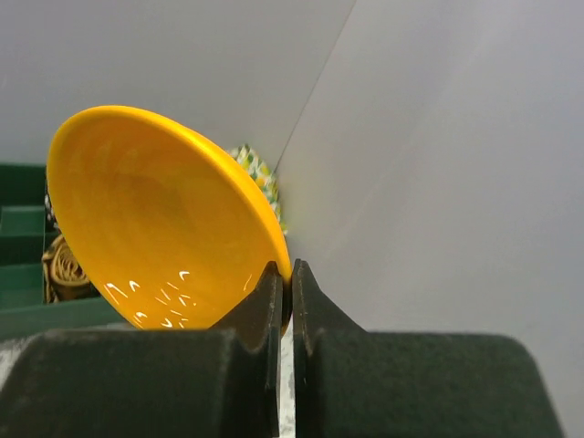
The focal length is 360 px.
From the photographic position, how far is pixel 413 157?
44.2 cm

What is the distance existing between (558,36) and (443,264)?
0.238 m

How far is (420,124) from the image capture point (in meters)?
0.433

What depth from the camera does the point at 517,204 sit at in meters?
0.336

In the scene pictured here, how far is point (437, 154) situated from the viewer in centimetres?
41.2

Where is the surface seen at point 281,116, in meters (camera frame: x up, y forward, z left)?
(0.196, 0.659, 0.020)

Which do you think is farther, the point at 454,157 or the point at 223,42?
the point at 223,42

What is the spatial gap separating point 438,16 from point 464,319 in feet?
1.130

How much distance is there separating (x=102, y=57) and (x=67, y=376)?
22.46 inches

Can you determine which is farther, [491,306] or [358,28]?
[358,28]

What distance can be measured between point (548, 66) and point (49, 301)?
1.889ft

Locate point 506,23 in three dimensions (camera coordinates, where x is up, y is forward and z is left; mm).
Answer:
(195, 345, -209)

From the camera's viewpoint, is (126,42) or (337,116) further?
(337,116)

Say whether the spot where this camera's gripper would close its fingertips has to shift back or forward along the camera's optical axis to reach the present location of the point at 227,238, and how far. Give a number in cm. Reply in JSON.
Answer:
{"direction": "forward", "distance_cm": 2.7}

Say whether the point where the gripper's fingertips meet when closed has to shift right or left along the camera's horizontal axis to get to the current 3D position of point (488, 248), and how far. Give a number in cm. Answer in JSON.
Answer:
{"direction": "right", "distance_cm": 20.0}

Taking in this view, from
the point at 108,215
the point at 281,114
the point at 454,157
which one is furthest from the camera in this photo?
the point at 281,114

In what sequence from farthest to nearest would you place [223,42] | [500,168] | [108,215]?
[223,42] > [500,168] > [108,215]

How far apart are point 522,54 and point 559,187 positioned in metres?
0.132

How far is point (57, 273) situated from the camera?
432mm

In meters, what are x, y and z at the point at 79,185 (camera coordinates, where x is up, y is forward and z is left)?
(0.017, 0.165, 0.099)

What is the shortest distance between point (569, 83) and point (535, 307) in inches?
7.76

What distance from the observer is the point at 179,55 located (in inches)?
20.50

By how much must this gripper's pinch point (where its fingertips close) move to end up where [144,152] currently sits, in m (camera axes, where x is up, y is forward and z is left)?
(0.050, 0.008, 0.064)

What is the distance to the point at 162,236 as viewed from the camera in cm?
18.6

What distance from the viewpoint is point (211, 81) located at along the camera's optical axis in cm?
56.8

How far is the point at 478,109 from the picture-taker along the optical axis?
369 mm

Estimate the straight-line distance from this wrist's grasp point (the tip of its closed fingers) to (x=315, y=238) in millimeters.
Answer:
479
